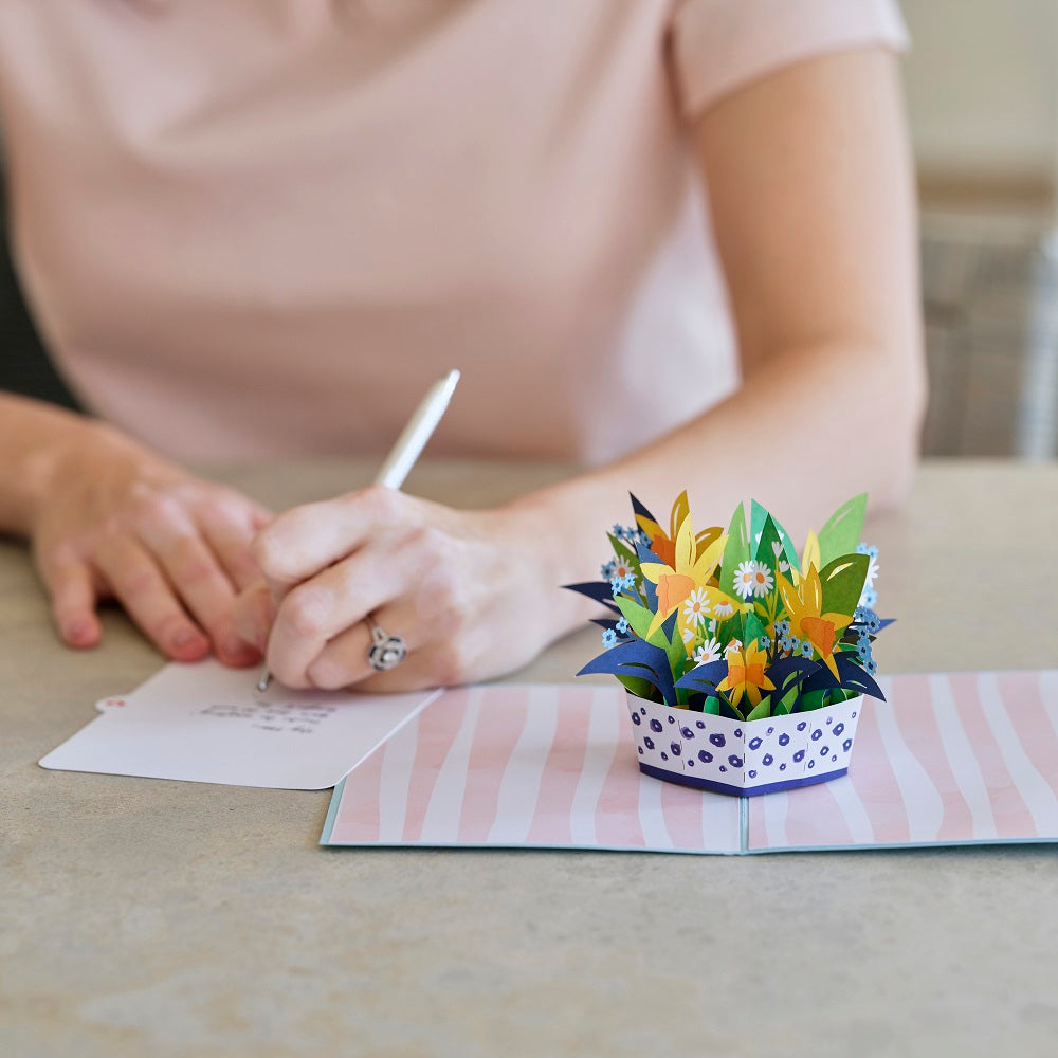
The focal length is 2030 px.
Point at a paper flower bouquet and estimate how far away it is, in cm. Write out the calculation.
Position in the image: (741, 645)
Edge pixels: (633, 496), (836, 776)
Apparent size = √((836 − 633)² + (776 − 496)²) = 346 px
True size ≈ 10.8 cm
Distance = focal length × true size / apparent size = 2030 × 10.8 / 346 = 63.4 cm
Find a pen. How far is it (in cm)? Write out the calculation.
Position in the image: (406, 451)
Edge pixels: (257, 689), (454, 368)
Apparent size = √((454 − 257)² + (689 − 368)²) = 377 px
True size ≈ 13.8 cm
Distance = focal length × true size / apparent size = 2030 × 13.8 / 377 = 74.3 cm
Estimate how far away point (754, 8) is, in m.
0.952
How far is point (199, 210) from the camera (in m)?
1.074
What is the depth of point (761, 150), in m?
0.949
